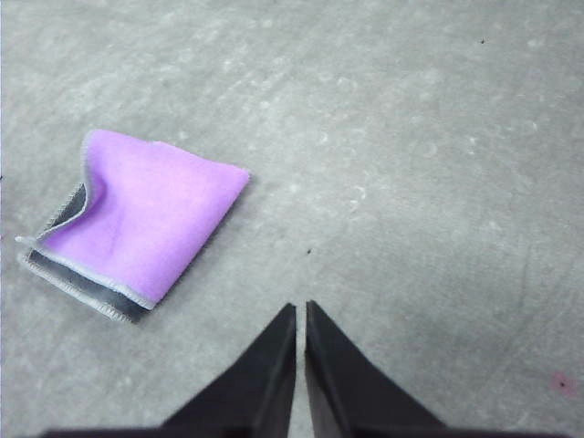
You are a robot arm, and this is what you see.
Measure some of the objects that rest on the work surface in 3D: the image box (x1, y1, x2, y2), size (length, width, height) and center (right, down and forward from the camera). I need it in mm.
1. purple folded cloth: [17, 130, 249, 319]; [140, 130, 29]; [-123, -2, 313] mm

